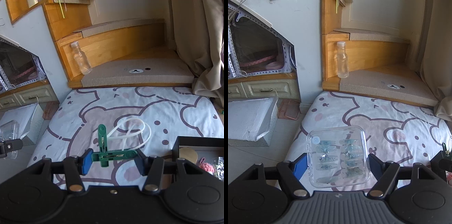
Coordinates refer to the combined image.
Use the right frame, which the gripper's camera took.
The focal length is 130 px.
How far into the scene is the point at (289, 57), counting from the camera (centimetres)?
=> 57.8 centimetres
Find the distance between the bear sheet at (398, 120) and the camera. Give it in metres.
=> 0.513 metres
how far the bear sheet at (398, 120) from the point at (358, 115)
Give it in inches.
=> 7.0 inches
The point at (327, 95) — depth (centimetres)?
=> 62.5 centimetres
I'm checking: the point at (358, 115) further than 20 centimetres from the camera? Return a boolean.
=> True
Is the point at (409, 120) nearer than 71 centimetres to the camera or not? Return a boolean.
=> True
